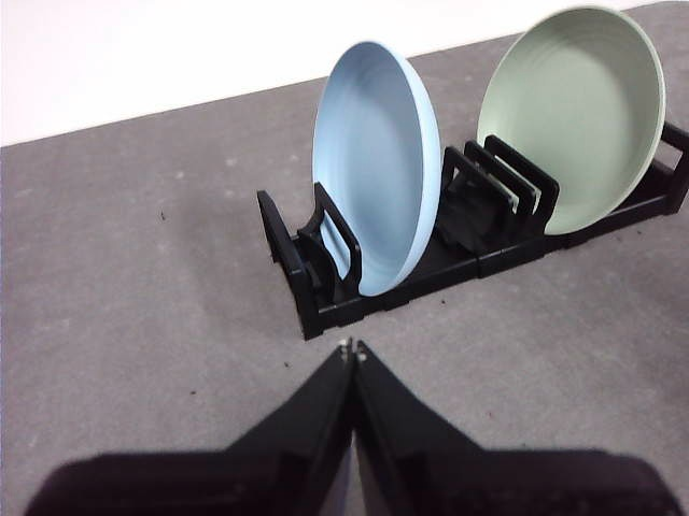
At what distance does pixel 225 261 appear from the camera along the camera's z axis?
47.7 centimetres

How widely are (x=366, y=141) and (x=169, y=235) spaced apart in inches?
9.23

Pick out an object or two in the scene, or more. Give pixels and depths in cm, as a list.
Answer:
- rack [313,302]: 38.2 cm

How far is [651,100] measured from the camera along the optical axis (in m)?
0.382

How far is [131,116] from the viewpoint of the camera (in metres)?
0.720

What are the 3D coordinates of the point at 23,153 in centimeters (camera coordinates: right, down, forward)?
(-44.2, -14.2, 65.9)

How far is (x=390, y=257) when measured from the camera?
0.382 m

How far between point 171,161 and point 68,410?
344mm

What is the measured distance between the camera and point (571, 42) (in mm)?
441

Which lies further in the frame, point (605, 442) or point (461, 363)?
point (461, 363)

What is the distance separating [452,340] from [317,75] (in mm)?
563

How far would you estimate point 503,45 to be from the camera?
0.815 meters

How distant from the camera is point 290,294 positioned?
1.446ft

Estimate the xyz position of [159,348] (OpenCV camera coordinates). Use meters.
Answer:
(-0.159, 0.075, 0.404)

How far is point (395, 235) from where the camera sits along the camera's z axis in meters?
0.386

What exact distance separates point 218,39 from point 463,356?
0.584 meters

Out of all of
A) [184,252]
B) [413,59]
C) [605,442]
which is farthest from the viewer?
[413,59]

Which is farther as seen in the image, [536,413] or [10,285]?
[10,285]
